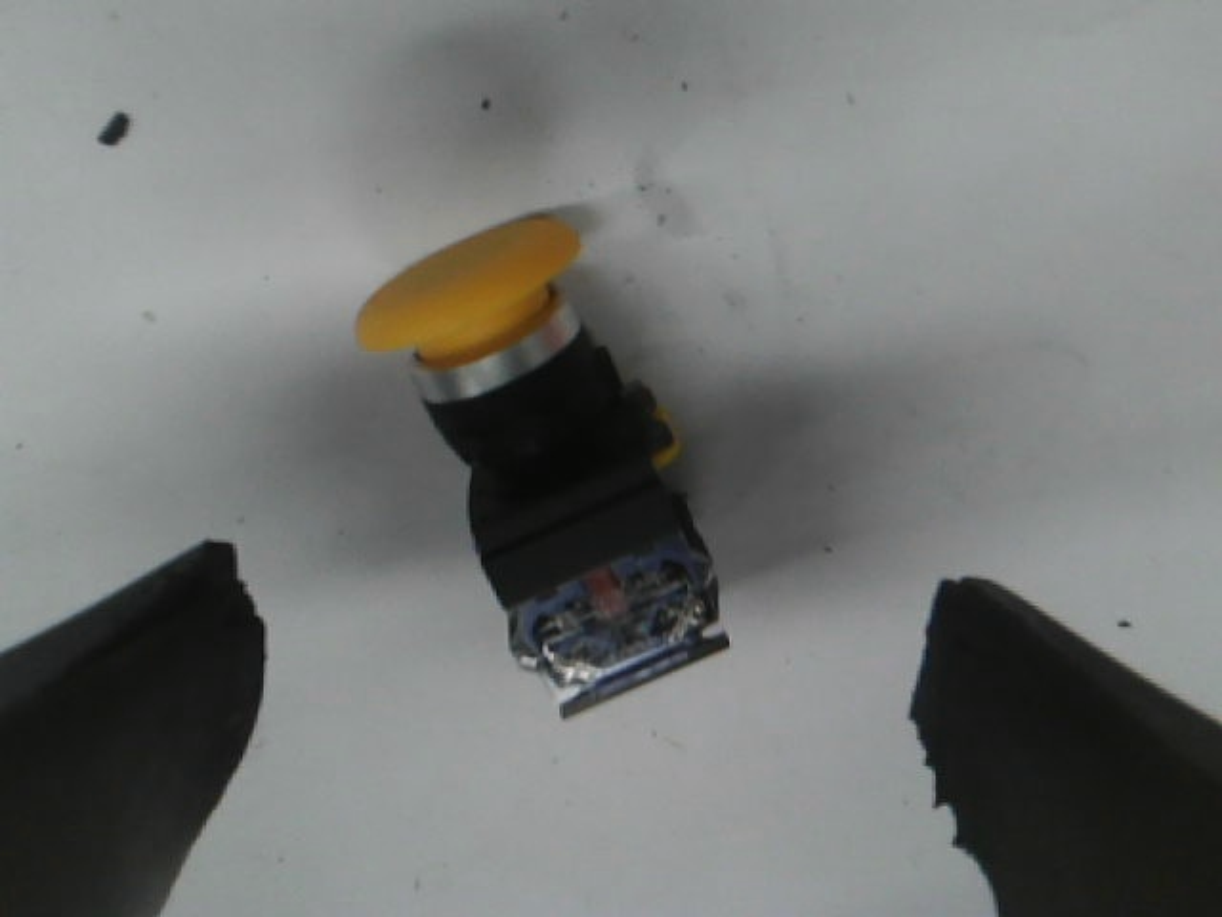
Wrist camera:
1. What length does the round yellow cap @ [468, 300] have in centimeters? Round it. Leave out the unit.
4
2. What's the range from the camera to the round yellow cap @ [468, 300] in centimeters? Round it. Leave out the unit.
13
